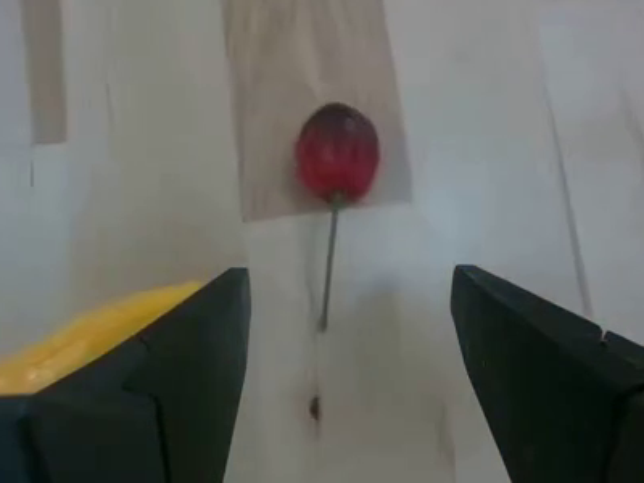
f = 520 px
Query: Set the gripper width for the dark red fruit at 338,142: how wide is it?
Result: I'd put it at 2.2 centimetres.
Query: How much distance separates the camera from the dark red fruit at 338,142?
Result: Approximately 12.8 centimetres.
